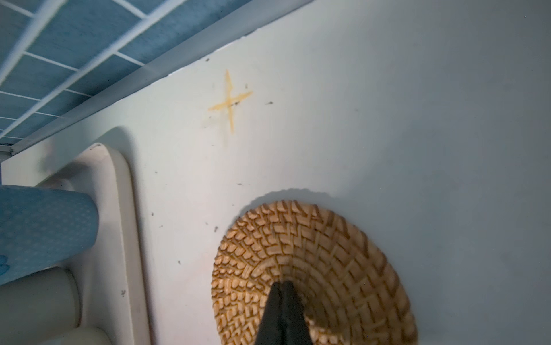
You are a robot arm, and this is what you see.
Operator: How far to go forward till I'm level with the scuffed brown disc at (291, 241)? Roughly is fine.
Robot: Estimated 1 cm.
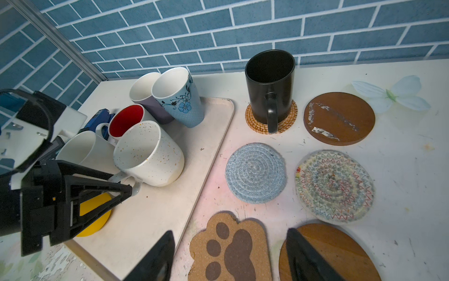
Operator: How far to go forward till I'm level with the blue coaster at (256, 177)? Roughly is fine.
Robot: Estimated 16 cm.
